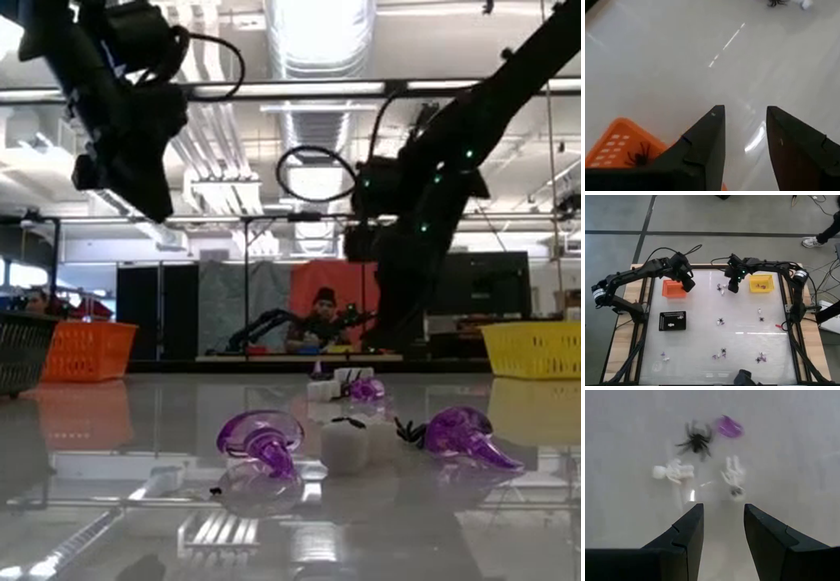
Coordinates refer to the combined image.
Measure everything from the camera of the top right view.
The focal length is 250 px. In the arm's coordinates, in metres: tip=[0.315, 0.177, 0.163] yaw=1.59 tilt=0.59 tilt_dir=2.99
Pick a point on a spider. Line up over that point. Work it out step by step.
Spider: pixel (638, 156)
Going straight down, the gripper lands at: (716, 126)
Offset right in the image ≈ -0.080 m
Offset up in the image ≈ -0.029 m
Image right, in the arm's axes = (cos(yaw), sin(yaw)) = (cos(1.59), sin(1.59)) = (-0.019, 1.000)
Image up, in the arm's axes = (-sin(yaw), cos(yaw)) = (-1.000, -0.019)
Move = offset right * image right + offset up * image up = -0.080 * (-0.019, 1.000) + (-0.029) * (-1.000, -0.019) = (0.031, -0.079) m
Target = tip + move = (0.315, 0.177) + (0.031, -0.079) = (0.346, 0.098) m
Distance to move = sqrt(0.031^2 + (-0.079)^2) = 0.085 m
Lined up already (within 0.02 m)? 0.085 >= 0.02, so no
